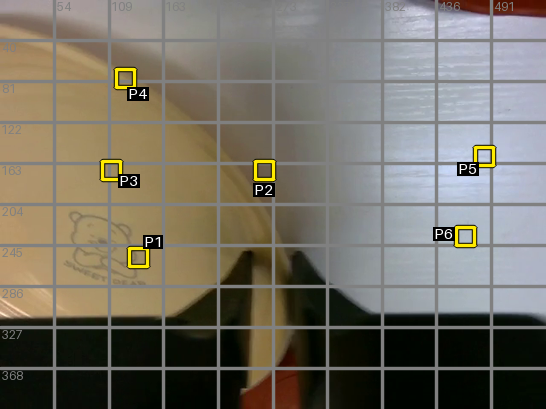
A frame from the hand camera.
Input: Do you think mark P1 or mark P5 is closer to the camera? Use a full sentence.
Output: Looking at mark P1 and mark P5, what sits nearer the lens is mark P5.
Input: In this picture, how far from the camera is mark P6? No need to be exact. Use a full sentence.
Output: The depth of mark P6 is 13 centimetres.
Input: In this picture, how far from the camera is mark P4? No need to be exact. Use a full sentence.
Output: Seen from the camera, mark P4 lies at a depth of 11 centimetres.
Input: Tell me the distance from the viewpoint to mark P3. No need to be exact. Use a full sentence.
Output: Along the camera's viewing axis, mark P3 is 13 centimetres out.
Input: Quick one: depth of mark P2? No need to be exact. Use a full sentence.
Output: Mark P2 lies at roughly 13 centimetres from the camera.
